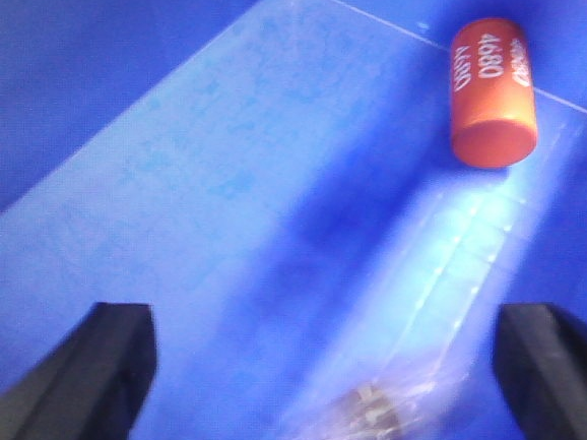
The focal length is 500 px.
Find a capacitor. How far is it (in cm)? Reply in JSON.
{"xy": [493, 90], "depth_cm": 30.0}
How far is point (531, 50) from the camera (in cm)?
30.8
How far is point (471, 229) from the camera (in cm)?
30.0
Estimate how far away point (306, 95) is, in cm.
36.1
